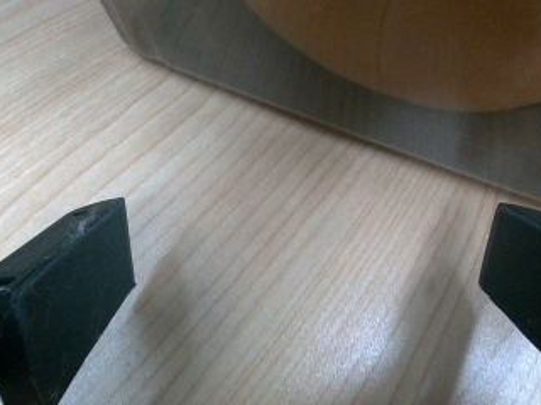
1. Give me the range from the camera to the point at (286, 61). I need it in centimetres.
10.3 centimetres
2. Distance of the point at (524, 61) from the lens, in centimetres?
7.3 centimetres
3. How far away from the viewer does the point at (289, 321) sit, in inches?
3.9 inches
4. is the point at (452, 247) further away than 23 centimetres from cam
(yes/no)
no
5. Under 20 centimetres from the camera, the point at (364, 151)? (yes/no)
yes
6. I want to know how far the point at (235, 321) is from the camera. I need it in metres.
0.099 metres
